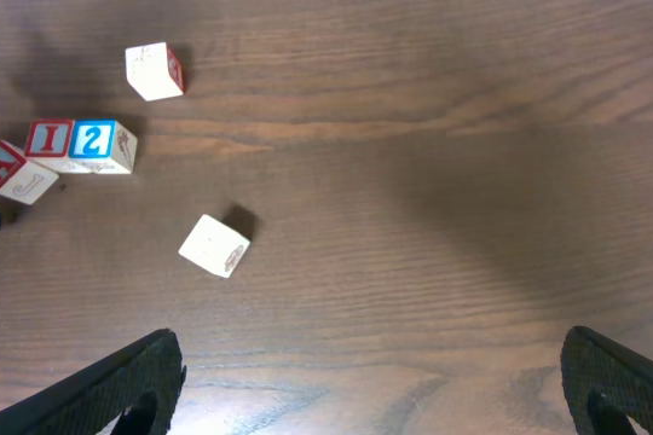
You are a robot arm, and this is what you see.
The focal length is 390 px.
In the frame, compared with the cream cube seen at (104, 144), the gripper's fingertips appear lower.
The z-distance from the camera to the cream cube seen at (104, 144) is 27.5cm.
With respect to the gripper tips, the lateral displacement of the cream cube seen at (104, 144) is 18.5cm to the left.
